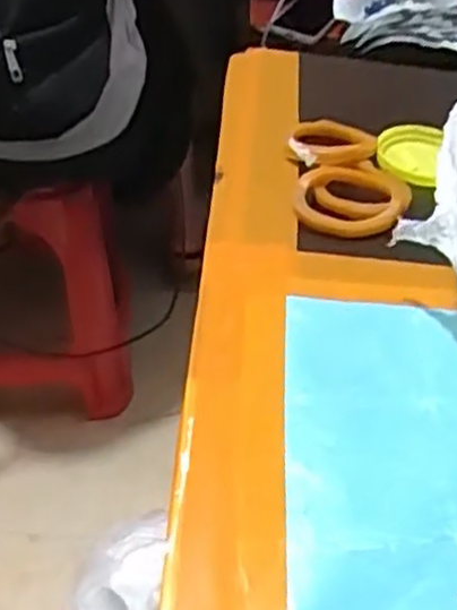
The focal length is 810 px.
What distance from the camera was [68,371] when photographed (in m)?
1.31

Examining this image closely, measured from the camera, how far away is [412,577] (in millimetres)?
302

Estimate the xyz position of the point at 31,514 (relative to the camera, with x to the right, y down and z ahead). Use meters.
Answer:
(-0.292, 0.312, 1.209)

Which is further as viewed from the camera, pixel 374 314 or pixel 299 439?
pixel 374 314

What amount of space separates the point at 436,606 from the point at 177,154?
122.5cm

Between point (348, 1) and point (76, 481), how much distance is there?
33.50 inches

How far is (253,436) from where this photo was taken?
354 millimetres

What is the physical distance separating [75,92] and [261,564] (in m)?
0.75

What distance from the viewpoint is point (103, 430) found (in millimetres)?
1344

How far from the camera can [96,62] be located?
0.95 metres

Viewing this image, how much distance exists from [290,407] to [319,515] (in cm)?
5.9

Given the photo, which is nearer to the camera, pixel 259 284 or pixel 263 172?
pixel 259 284

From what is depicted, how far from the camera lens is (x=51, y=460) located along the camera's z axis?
4.280ft

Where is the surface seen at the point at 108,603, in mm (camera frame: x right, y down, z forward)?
(-134, 330, 879)

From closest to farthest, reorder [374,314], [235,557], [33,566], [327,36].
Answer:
[235,557], [374,314], [33,566], [327,36]

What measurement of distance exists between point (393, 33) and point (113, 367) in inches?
26.61

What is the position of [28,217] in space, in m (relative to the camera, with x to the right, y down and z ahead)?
(-0.292, -0.124, 1.268)

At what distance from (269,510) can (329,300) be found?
153 mm

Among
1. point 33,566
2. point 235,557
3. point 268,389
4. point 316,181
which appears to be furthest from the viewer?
point 33,566

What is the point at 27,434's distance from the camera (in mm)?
1342

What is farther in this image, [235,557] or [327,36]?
[327,36]

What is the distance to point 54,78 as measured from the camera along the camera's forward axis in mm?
940

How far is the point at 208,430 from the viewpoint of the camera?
14.09 inches
